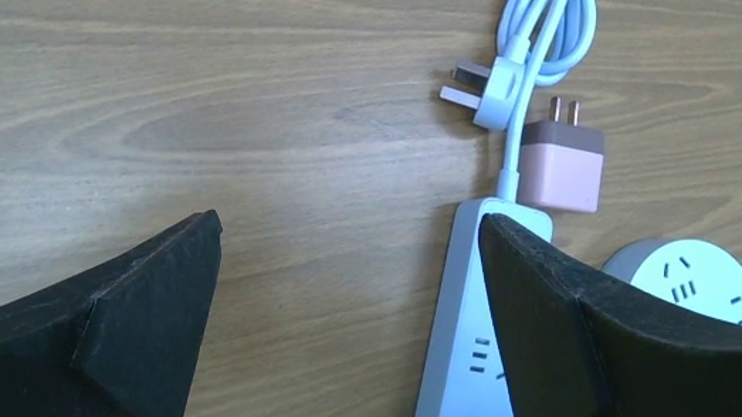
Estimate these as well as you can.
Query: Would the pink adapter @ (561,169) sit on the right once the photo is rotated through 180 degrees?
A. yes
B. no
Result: B.
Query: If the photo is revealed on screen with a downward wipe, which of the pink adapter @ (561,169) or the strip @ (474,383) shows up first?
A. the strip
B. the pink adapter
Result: B.
